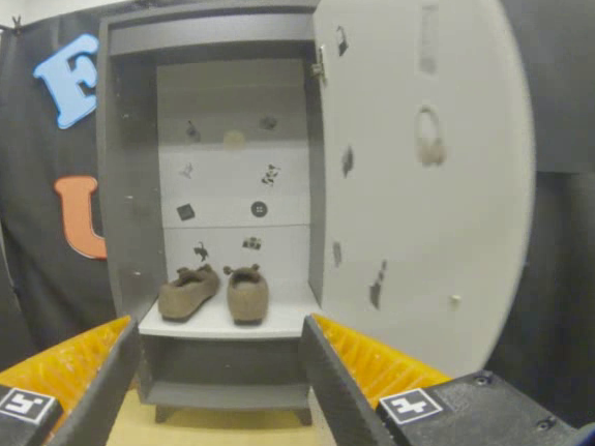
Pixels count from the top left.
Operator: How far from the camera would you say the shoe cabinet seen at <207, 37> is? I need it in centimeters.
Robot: Estimated at 46cm.
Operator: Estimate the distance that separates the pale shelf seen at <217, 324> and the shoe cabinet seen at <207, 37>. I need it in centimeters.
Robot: About 59cm apart.
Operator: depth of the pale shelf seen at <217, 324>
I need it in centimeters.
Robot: That's 60cm.
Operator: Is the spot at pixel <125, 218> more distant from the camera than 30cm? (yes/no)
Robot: Yes.
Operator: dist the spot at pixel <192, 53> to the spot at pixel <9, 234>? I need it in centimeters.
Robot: Straight line: 98cm.
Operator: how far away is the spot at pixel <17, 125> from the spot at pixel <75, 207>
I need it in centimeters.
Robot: My estimate is 42cm.
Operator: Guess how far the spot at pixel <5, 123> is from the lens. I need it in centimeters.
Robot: Roughly 80cm.
